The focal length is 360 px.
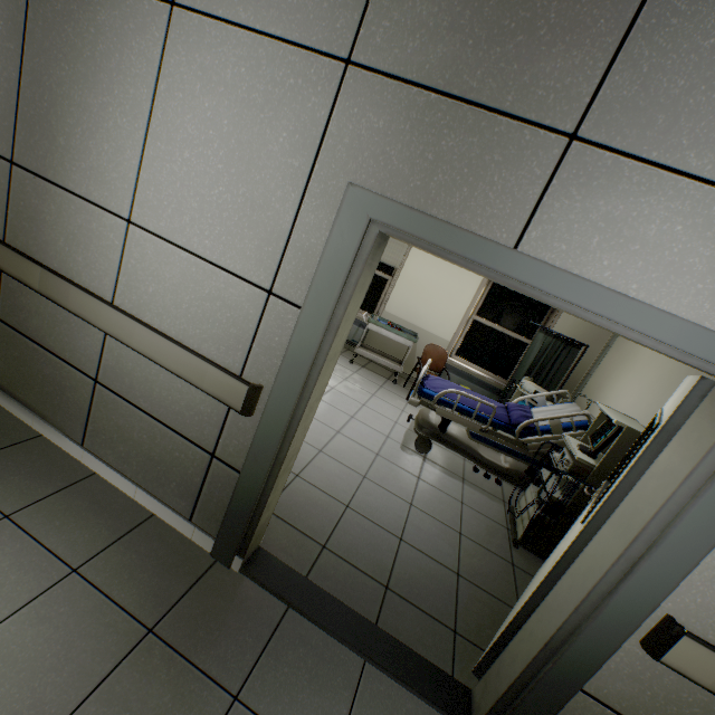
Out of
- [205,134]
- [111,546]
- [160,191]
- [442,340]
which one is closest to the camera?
[205,134]

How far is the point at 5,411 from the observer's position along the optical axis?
2.48 meters

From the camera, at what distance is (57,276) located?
2070 mm

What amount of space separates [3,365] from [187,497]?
1.64 meters

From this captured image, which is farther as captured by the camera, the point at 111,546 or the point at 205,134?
the point at 111,546

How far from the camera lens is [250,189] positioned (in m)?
1.67

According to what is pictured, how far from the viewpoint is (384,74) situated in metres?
1.41

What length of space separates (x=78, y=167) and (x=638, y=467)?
10.6ft

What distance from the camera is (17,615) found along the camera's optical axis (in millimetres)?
1552

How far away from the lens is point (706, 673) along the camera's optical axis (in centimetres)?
140

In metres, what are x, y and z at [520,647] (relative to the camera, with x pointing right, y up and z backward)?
(0.81, -1.44, -1.78)

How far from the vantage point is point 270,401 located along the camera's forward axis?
5.93ft

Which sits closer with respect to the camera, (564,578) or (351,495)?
(564,578)

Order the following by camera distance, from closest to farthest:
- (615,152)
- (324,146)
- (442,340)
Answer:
(615,152), (324,146), (442,340)

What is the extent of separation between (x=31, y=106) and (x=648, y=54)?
114 inches

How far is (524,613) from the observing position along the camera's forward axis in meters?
1.92

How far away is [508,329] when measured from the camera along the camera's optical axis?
20.5ft

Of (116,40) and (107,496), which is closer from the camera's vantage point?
(116,40)

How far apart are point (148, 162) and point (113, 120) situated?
294mm

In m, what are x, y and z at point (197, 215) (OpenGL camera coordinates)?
(-0.80, 0.71, -1.78)

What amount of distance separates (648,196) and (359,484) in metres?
2.89

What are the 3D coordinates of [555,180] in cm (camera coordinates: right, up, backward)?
(72, 64, -130)

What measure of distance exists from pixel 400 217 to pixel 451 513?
3.01 metres
